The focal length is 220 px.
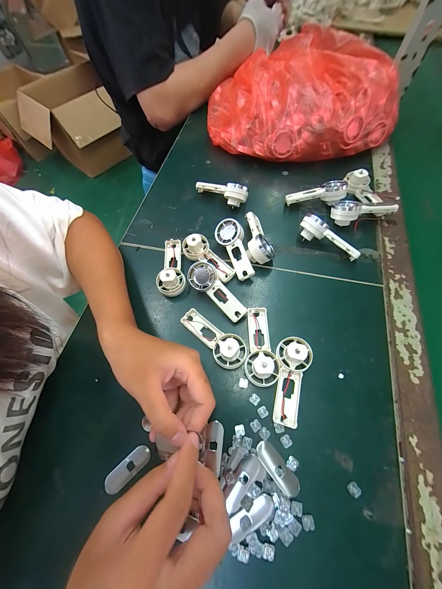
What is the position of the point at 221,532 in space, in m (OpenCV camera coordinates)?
(0.000, 0.147, 0.137)

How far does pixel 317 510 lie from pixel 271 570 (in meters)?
0.060

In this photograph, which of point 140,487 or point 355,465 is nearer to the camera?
point 140,487

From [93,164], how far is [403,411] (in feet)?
6.072

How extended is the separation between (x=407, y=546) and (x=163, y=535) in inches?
8.60

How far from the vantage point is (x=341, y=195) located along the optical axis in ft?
1.115

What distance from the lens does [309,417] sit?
0.775 feet

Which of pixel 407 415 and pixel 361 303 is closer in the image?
pixel 407 415

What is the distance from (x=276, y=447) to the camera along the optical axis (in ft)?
0.746

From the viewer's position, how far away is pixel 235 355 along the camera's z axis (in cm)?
25.8

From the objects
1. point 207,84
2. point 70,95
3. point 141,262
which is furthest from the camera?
point 70,95

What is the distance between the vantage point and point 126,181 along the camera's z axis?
1508 mm

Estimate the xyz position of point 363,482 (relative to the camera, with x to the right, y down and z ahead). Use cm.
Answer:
(13.5, 17.9, 21.0)

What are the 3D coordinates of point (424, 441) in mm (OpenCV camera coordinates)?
(204, 147, 221)

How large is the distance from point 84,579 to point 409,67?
0.736 meters

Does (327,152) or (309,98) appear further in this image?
(327,152)

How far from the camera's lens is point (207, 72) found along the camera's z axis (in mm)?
486

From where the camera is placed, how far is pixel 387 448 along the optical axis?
0.221m

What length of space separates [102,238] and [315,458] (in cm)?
37.2

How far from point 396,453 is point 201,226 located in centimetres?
37.2

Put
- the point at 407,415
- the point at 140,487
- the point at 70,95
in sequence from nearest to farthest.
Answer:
1. the point at 140,487
2. the point at 407,415
3. the point at 70,95

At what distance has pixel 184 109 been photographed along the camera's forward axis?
501 millimetres

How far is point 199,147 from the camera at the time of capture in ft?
1.536
